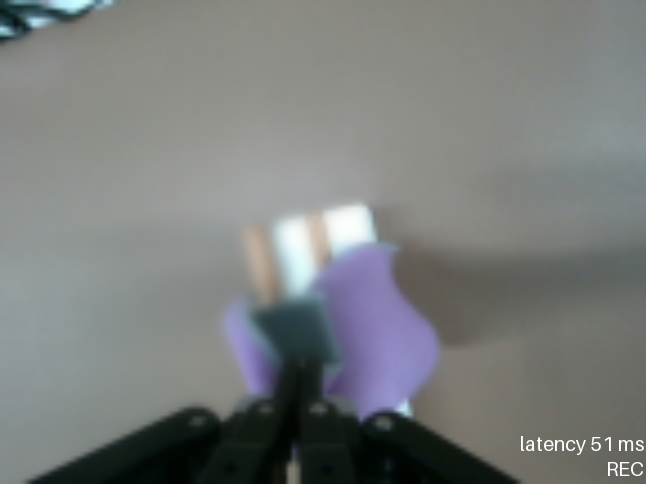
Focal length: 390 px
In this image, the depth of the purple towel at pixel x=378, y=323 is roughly 0.212 meters.
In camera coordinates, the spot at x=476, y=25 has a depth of 0.346 meters.
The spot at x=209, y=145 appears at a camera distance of 0.434 meters.
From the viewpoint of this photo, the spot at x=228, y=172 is 0.432 meters away.
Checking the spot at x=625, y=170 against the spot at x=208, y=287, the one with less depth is the spot at x=625, y=170.
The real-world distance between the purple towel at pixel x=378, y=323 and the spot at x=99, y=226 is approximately 0.425 meters.
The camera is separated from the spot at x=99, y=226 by 0.490 meters.
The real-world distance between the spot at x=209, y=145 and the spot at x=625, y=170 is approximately 0.400 meters.
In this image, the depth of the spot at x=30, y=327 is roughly 0.545 meters.
